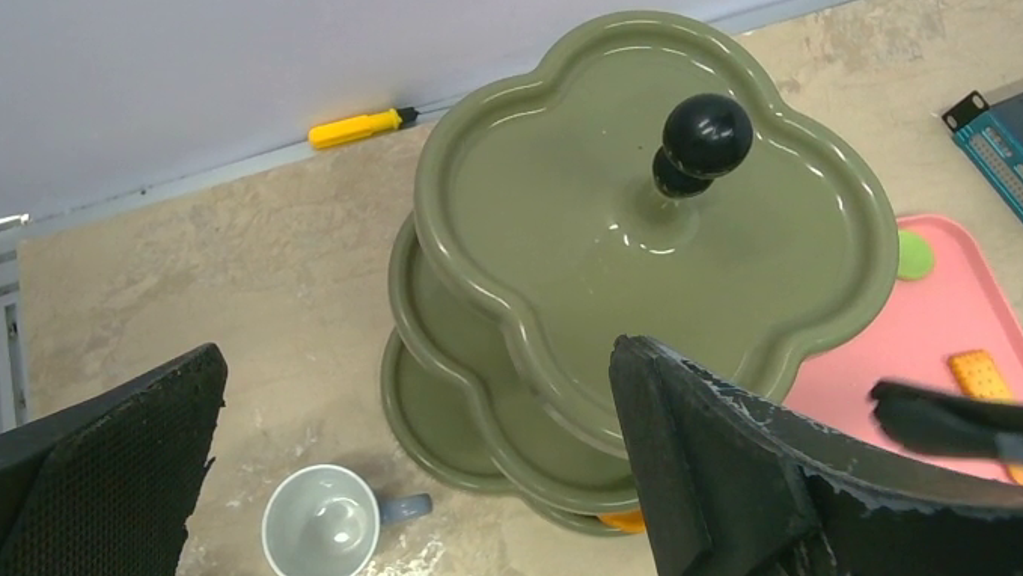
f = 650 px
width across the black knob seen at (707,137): 3 cm
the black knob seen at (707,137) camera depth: 22 cm
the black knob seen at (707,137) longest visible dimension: 4 cm
